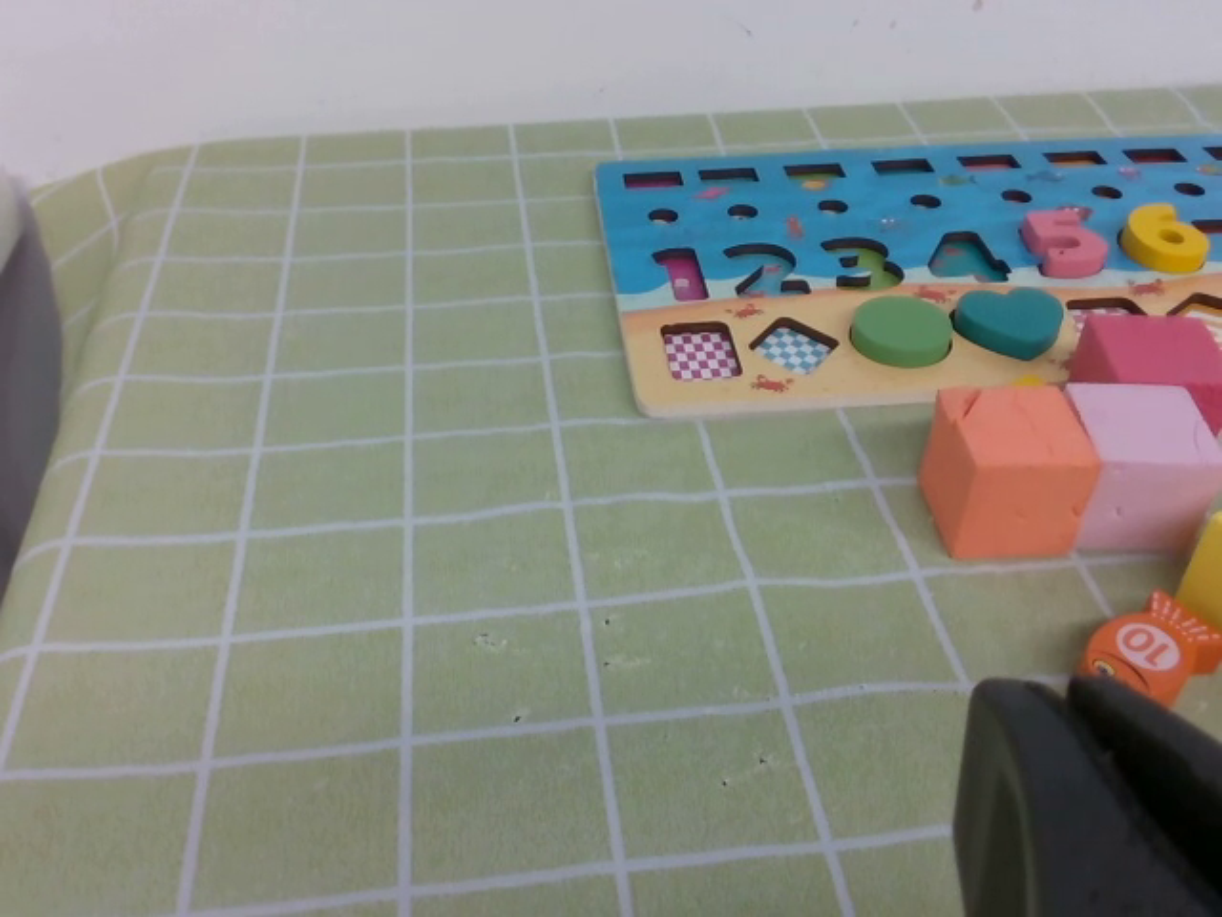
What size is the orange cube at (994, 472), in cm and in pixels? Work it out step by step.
Real size ≈ 5.1 cm
Endpoints: (921, 475), (1100, 469)
Size in pixels = √((1100 - 921)² + (475 - 469)²) = 179 px
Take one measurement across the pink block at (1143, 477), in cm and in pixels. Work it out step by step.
Real size ≈ 4.6 cm
Endpoints: (1143, 386), (1143, 549)
Size in pixels = 549 - 386 = 163 px
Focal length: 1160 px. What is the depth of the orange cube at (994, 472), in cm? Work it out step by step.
Depth = focal length × real size / size in pixels = 1160 × 5.1 / 179 = 33.1 cm
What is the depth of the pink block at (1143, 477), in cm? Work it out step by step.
Depth = focal length × real size / size in pixels = 1160 × 4.6 / 163 = 32.7 cm
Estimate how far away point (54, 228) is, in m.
0.527
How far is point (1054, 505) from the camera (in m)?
0.315
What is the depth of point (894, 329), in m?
0.396
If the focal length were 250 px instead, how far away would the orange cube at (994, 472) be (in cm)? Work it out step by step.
Depth = focal length × real size / size in pixels = 250 × 5.1 / 179 = 7.1 cm
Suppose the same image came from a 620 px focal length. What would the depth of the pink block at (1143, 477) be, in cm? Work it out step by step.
Depth = focal length × real size / size in pixels = 620 × 4.6 / 163 = 17.5 cm
